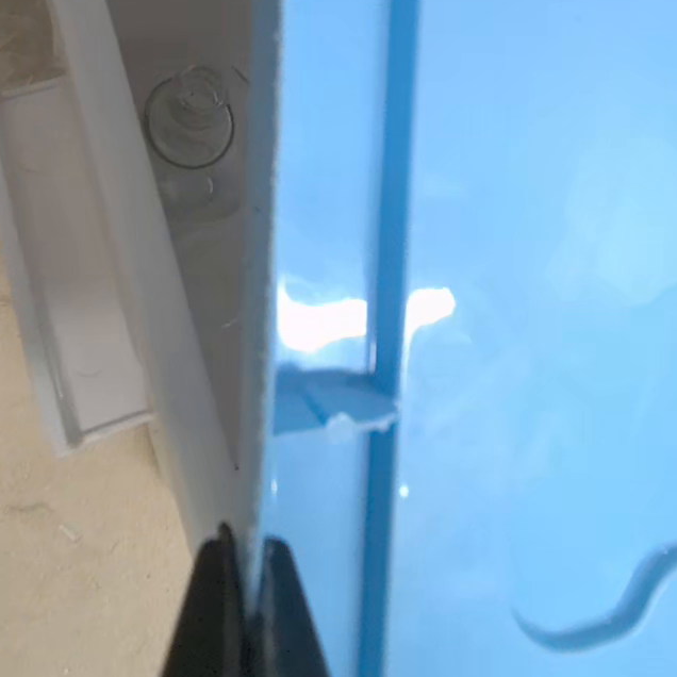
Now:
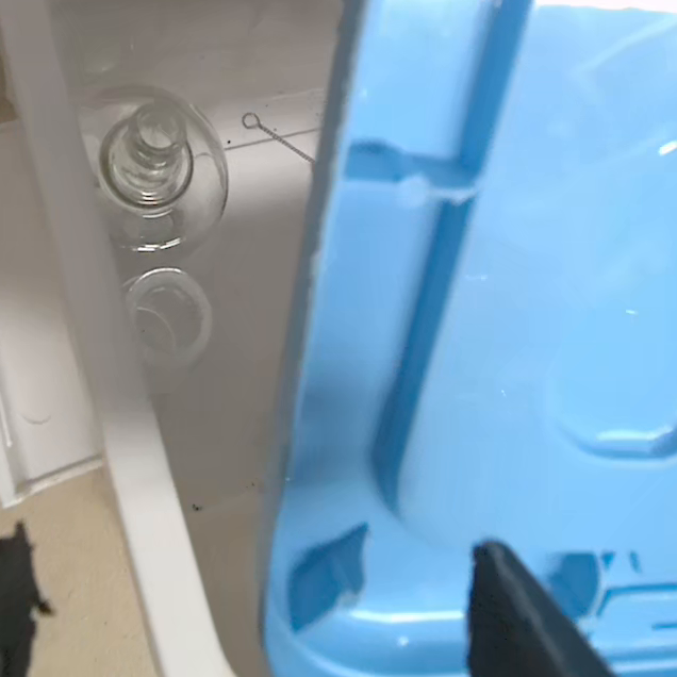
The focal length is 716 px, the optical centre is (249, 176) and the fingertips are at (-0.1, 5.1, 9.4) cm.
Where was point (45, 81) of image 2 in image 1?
[94, 35]
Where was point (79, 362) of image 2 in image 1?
[128, 320]
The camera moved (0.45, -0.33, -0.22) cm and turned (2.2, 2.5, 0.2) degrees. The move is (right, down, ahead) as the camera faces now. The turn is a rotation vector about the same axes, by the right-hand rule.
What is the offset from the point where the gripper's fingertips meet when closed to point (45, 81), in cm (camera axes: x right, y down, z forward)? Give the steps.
Match in image 1: (94, 35)
Lens distortion: small, but non-square pixels can throw off triangulation
Depth by eye ≈ 18.2 cm
Right of the camera ≈ -5.2 cm
Down from the camera ≈ -2.2 cm
Offset = (right, down, depth) − fingertips = (-5.2, -2.2, 18.2) − (-0.1, 5.1, 9.4) = (-5.1, -7.3, 8.8) cm
Between the fingers? no
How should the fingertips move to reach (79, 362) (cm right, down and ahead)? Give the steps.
Match in image 1: (128, 320)
Lens distortion: small
Without the rotation = (128, 320) rotated by (-2.2, -2.5, -0.2) degrees = (95, 351)
Parallax in x = 95 − 79 = 16 px
Pixels from centre = 95 − 249 = -154 px
Depth = (focal length × move right − pixels from centre × move ahead) / parallax = (716 × 0.45 − (-154) × (-0.22)) / 16 = (322.2 − 33.88) / 16 = 288.32 / 16 = 18.0 cm
Right of the camera ≈ -4.3 cm
Down from the camera ≈ 4.4 cm
Offset = (right, down, depth) − fingertips = (-4.3, 4.4, 18.0) − (-0.1, 5.1, 9.4) = (-4.2, -0.7, 8.6) cm
Between the fingers? no
